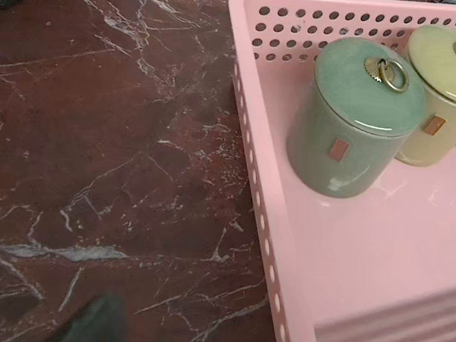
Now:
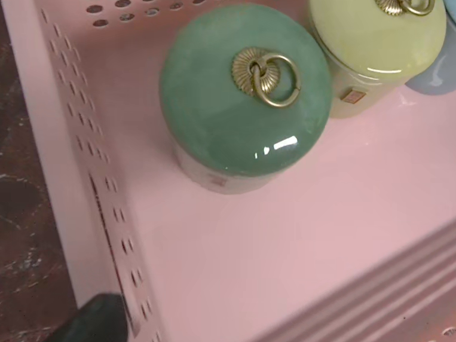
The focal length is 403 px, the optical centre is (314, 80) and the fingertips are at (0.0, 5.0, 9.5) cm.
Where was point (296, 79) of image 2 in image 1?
[406, 79]
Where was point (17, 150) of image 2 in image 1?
[179, 128]
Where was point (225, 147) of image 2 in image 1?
[357, 110]
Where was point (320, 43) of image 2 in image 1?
[416, 74]
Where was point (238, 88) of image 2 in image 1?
[368, 74]
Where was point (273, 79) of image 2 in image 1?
[392, 74]
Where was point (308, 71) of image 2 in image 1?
[412, 79]
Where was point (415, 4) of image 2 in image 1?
out of view
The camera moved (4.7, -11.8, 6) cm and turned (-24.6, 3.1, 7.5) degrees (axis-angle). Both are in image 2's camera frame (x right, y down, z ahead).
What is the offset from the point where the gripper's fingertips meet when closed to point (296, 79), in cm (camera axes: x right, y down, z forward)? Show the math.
Same point in image 1: (406, 79)
Lens distortion: small
Corrected for the turn = (406, 79) rotated by (24.6, -3.1, -7.5) degrees = (378, -117)
Disparity in y = -117 - 79 = -196 px
Pixels from centre = -117 - 80 = -197 px
Depth = (focal length * move down - pixels from centre * move ahead) / disparity = (403 * (-11.8) - (-197) * 6) / (-196) = (-4755.4 - (-1182)) / (-196) = -3573.4 / (-196) = 18.2 cm
Right of the camera = (x - centre x) * depth / focal length = (296 - 314) * 18.2 / 403 = -0.8 cm
Down from the camera = (y - centre y) * depth / focal length = (79 - 80) * 18.2 / 403 = 0.0 cm
Offset = (right, down, depth) - fingertips = (-0.8, 0.0, 18.2) - (0.0, 5.0, 9.5) = (-0.8, -5.0, 8.7) cm
Would closing now pinch that exact spot? no
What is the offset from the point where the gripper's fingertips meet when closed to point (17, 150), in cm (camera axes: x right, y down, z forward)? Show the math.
Same point in image 1: (179, 128)
Lens distortion: small
Corrected for the turn = (179, 128) rotated by (24.6, -3.1, -7.5) degrees = (145, -29)
Disparity in y = -29 - 150 = -179 px
Pixels from centre = -29 - 80 = -109 px
Depth = (focal length * move down - pixels from centre * move ahead) / disparity = (403 * (-11.8) - (-109) * 6) / (-179) = (-4755.4 - (-654)) / (-179) = -4101.4 / (-179) = 22.9 cm
Right of the camera ≈ -16.9 cm
Down from the camera ≈ 3.8 cm
Offset = (right, down, depth) - fingertips = (-16.9, 3.8, 22.9) - (0.0, 5.0, 9.5) = (-16.9, -1.2, 13.4) cm
Would closing now pinch that exact spot? no
